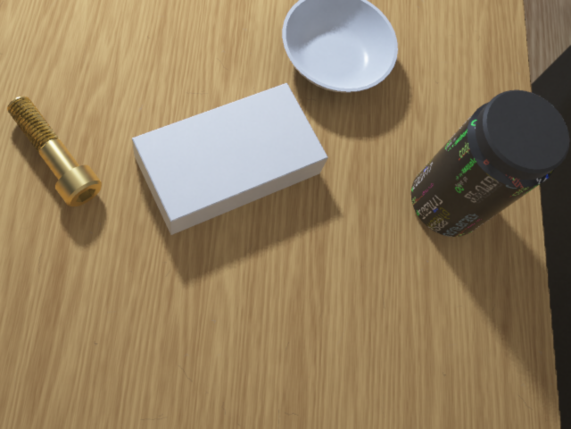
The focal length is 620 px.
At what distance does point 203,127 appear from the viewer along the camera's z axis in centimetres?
49.6

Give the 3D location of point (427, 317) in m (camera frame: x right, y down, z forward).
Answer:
(0.117, 0.085, 0.509)

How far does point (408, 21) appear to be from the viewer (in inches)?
24.03

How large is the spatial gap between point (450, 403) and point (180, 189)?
269 millimetres

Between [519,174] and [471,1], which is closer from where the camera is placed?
[519,174]

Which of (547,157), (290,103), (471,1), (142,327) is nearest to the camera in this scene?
(547,157)

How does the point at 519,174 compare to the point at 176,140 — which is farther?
the point at 176,140

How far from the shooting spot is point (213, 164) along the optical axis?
0.486 m

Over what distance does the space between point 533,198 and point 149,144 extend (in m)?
0.346

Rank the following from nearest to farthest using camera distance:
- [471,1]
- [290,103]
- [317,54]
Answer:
[290,103] → [317,54] → [471,1]

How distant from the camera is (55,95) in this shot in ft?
1.707

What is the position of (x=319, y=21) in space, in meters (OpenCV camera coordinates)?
(0.032, -0.181, 0.580)

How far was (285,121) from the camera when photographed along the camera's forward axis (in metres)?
0.510

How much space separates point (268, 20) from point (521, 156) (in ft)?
0.927

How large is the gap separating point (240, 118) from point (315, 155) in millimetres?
68

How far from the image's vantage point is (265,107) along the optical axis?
511 millimetres

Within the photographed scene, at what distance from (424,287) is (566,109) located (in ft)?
1.764

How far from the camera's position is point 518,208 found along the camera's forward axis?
0.559m

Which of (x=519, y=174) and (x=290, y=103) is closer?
(x=519, y=174)

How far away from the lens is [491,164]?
425 millimetres

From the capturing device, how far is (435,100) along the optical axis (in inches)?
22.98

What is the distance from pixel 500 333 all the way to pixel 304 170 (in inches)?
8.35

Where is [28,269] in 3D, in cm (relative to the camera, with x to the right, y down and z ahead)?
(-19.4, 4.2, 46.8)
